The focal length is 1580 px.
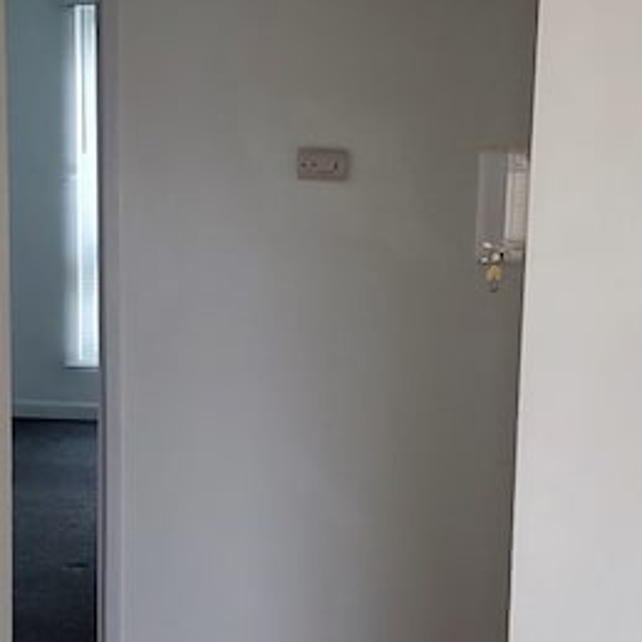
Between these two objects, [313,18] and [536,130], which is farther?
[313,18]

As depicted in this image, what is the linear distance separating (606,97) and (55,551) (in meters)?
4.08

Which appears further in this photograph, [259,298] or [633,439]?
[259,298]

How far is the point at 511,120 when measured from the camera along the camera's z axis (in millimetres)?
3971

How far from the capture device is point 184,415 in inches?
165

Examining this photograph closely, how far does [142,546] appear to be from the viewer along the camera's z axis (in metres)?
4.23

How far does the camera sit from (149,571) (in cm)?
423

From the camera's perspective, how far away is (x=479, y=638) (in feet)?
13.5

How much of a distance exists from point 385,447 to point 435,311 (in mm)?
378

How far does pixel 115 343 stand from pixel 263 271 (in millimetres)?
448

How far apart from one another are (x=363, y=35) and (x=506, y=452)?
1.11m

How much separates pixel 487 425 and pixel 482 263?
41 centimetres

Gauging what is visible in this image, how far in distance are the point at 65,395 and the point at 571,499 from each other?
6.46 m

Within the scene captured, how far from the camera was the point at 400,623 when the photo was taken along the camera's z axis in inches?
163

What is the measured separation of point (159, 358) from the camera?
4.18 m

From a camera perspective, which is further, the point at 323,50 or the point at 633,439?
the point at 323,50

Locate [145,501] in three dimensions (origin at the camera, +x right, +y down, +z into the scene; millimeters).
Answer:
(-474, 487, 4214)

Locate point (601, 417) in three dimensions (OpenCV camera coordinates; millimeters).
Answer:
(397, 138, 2260)

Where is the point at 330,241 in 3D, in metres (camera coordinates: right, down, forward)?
(0.02, -0.20, 4.08)

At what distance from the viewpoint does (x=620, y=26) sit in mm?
2200

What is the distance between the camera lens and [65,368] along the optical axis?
27.8 feet
